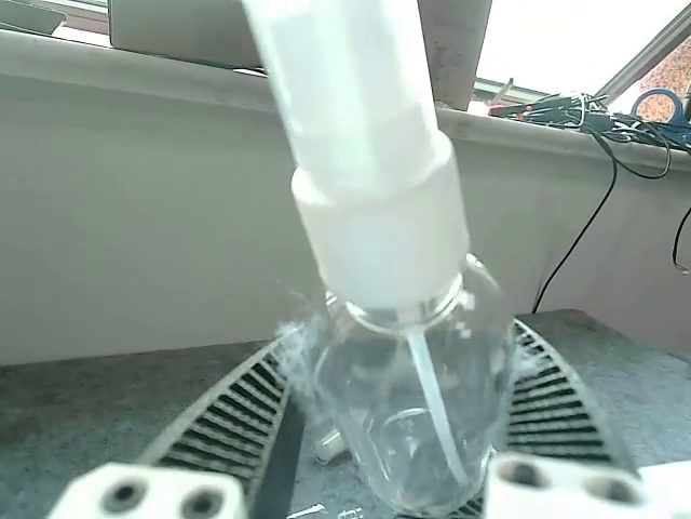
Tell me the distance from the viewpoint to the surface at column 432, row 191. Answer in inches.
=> Depth: 3.3 inches.
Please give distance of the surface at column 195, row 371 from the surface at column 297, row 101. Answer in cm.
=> roughly 42.4 centimeters
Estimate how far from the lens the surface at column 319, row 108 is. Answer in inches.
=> Somewhere near 3.0 inches.
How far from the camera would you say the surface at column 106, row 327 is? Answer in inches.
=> Roughly 17.9 inches.
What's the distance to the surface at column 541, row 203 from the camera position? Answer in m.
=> Around 0.690 meters.
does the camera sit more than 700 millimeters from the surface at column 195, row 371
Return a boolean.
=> False
